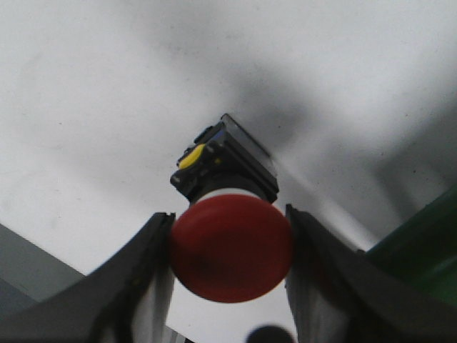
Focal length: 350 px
**Trimming the picture strip by strip from its top, does the red button at (230, 242) survive longer than the yellow button at (191, 158)?**
yes

**Trimming the picture strip by strip from its top, does the red button at (230, 242) survive longer than the yellow button at (191, 158)?**
yes

